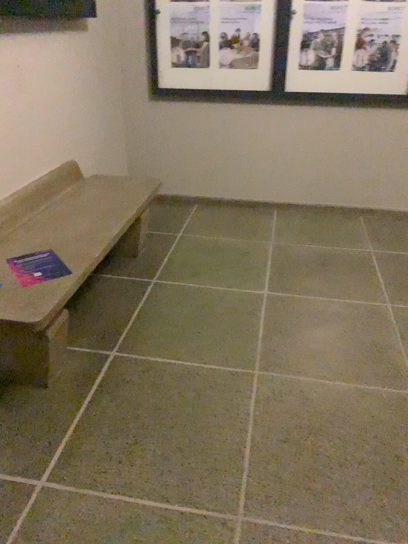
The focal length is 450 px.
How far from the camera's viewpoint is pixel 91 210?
2.50m

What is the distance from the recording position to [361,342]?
7.28 feet

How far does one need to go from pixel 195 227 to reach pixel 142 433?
1970 mm

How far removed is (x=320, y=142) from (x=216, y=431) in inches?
99.9

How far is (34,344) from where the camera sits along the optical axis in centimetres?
185

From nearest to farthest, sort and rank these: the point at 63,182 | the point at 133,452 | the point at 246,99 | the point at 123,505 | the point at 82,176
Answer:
the point at 123,505 < the point at 133,452 < the point at 63,182 < the point at 82,176 < the point at 246,99

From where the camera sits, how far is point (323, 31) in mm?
3156

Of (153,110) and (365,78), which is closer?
(365,78)

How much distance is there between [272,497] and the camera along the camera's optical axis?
4.90 ft

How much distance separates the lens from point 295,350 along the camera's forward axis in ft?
7.09

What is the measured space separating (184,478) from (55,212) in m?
1.56

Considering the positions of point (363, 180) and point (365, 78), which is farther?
point (363, 180)

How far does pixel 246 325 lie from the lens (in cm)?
234

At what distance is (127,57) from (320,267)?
218 centimetres

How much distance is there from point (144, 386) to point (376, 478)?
0.96m

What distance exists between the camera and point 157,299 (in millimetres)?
2545

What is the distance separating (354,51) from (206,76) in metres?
1.08

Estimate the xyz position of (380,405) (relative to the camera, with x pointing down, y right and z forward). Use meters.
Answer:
(0.57, 0.73, 1.86)

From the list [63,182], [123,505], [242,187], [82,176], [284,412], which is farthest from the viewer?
[242,187]

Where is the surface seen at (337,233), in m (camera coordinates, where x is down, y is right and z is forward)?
(-0.24, 1.00, 3.35)

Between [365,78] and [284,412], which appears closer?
[284,412]

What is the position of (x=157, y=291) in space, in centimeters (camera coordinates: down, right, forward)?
(15, -27, 262)

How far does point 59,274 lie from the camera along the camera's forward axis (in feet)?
6.16
